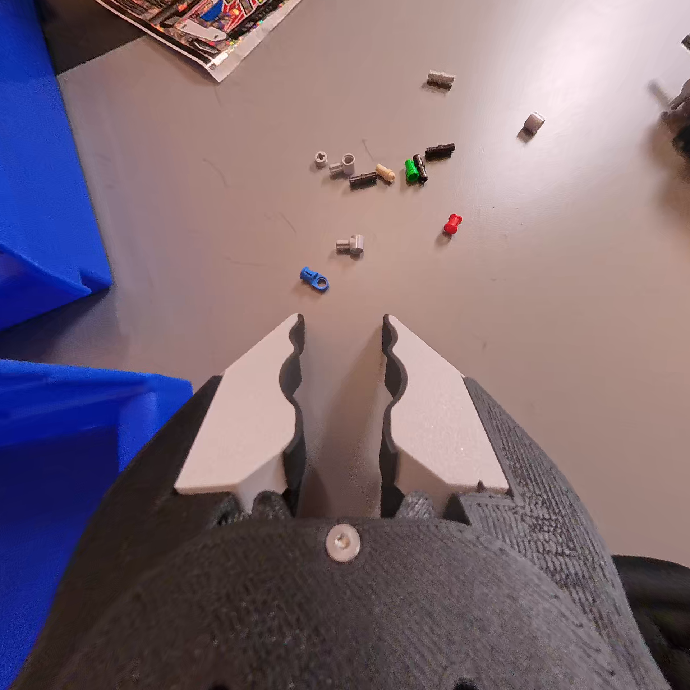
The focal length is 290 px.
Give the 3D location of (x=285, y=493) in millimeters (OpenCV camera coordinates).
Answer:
(-28, 71, 138)

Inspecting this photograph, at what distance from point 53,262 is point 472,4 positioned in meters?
0.287

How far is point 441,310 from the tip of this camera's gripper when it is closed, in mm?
52

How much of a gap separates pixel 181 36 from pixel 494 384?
0.983 feet

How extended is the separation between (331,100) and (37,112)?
6.48 inches

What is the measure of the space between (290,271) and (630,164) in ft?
0.659

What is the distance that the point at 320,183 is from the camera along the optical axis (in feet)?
0.570

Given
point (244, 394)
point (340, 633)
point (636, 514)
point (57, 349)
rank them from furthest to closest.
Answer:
point (57, 349) > point (636, 514) > point (244, 394) > point (340, 633)

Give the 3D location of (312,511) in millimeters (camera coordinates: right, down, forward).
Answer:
(-16, 82, 142)

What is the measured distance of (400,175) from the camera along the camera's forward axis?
0.561 feet

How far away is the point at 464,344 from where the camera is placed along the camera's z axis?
0.152 meters

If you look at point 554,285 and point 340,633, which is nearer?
point 340,633

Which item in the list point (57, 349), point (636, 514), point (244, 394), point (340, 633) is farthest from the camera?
point (57, 349)

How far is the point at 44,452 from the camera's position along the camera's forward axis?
0.151 m

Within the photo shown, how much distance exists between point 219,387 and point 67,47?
0.967 ft

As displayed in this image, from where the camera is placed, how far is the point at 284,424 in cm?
7.7

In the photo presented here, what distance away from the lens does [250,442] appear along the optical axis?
7.2 cm

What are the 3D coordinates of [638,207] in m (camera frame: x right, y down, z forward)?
(0.161, -0.075, 0.158)

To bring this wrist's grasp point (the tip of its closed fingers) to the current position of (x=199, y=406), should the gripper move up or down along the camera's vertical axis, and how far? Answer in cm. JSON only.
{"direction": "down", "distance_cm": 3.2}

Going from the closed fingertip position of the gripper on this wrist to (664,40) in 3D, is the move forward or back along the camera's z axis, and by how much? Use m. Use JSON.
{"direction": "forward", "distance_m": 0.022}

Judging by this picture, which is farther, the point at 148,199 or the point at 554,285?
the point at 148,199

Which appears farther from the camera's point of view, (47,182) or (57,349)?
(57,349)

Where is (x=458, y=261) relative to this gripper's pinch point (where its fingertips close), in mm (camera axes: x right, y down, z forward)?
(62, -32, 7)

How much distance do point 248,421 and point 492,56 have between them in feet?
0.834

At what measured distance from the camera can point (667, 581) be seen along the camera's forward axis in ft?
0.382

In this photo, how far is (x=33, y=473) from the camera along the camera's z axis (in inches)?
5.90

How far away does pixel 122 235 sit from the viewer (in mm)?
176
